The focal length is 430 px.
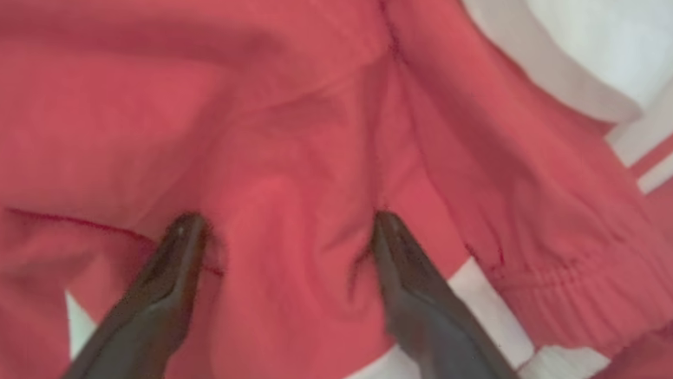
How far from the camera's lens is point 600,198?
0.10 m

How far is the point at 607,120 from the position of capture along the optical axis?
0.10m

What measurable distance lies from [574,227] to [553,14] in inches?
1.81

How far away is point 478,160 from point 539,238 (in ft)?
0.07

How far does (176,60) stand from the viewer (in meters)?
0.08

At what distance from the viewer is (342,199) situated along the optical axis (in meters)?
0.09

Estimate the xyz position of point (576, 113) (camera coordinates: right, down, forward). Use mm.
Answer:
(54, -17, 99)

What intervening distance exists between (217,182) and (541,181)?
71mm

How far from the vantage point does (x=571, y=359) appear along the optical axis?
0.12 meters

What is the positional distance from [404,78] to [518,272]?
5.6cm

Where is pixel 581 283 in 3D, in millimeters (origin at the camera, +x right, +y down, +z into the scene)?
(56, 21, 102)

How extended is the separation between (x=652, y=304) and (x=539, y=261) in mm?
25

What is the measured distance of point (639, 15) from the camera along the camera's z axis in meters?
0.09

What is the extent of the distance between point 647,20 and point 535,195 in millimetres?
42

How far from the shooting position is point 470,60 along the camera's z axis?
92mm

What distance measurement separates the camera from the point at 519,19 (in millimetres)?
88

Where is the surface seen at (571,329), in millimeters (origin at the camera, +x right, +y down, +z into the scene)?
(56, 34, 107)

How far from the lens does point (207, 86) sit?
0.09 meters
